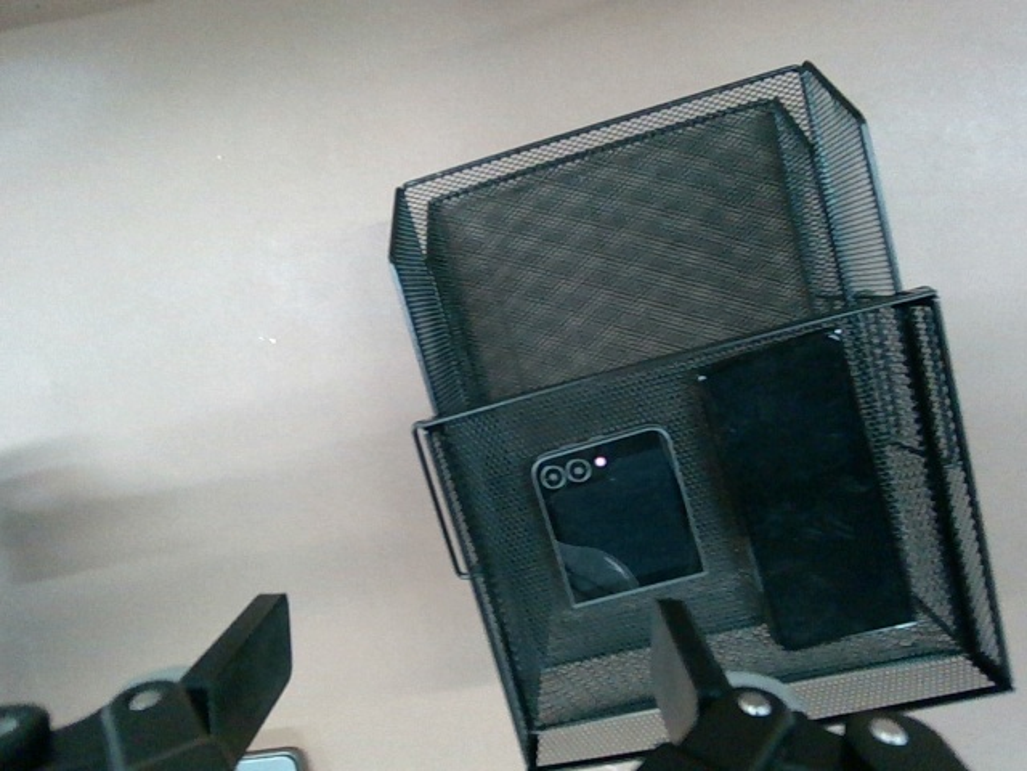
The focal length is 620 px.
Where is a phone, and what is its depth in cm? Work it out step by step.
Location: (612, 493)
Opposite edges: (597, 441), (636, 590)
Apparent size = √((636 − 597)² + (590 − 441)²) = 154 px
Physical size ≈ 8.2 cm
Depth = focal length × physical size / apparent size = 620 × 8.2 / 154 = 33.0 cm
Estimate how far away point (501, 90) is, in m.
0.428
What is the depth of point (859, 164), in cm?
30.7
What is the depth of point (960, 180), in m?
0.404
